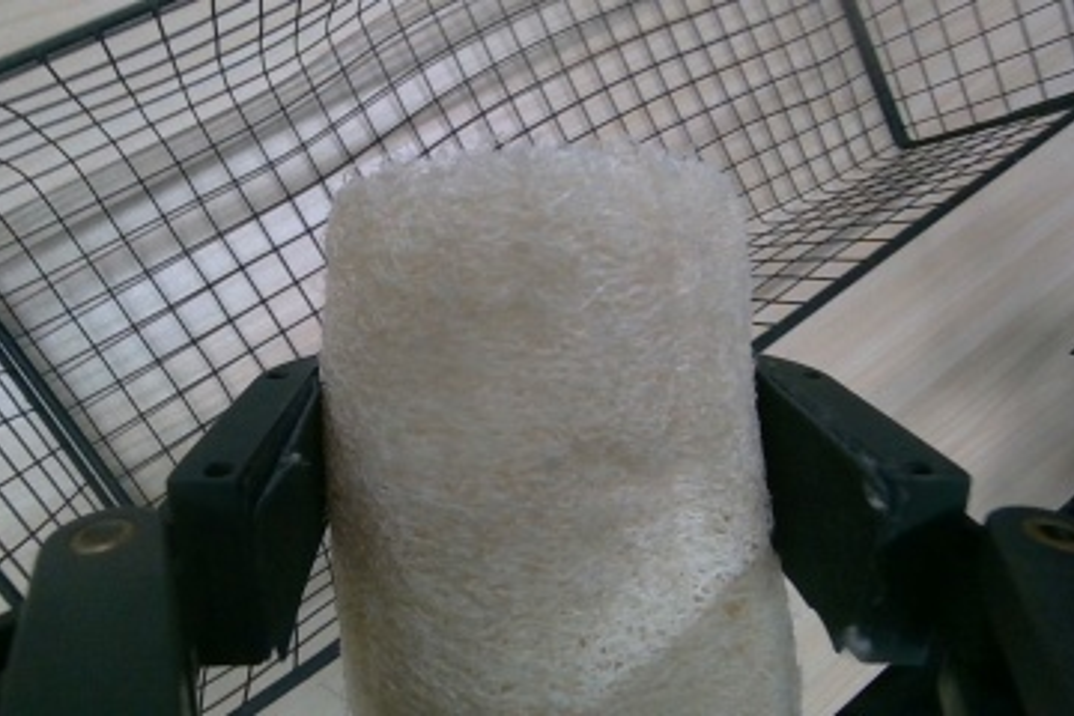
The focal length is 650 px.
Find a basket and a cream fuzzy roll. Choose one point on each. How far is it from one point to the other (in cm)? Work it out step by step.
Basket: pixel (85, 204), depth ≈ 20.0 cm
Cream fuzzy roll: pixel (559, 577), depth ≈ 7.4 cm
Offset across the image ≈ 15.0 cm
Depth offset = 20.0 - 7.4 = 12.6 cm
Straight-line distance = √(offset across the image² + depth offset²) = √(15.0² + 12.6²) = 19.6 cm
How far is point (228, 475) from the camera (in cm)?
6.6
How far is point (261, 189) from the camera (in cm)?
21.7
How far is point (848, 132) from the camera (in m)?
0.29
